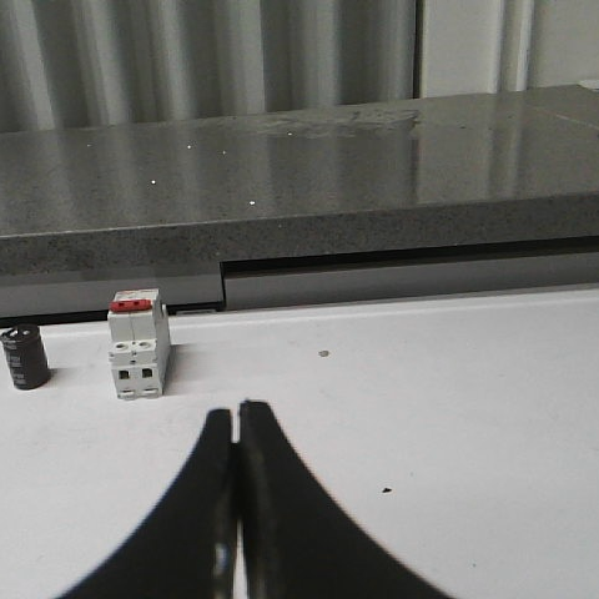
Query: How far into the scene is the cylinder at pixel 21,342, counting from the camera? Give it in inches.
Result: I'd say 19.0 inches.
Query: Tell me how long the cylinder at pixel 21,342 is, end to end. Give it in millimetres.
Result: Approximately 50 millimetres.
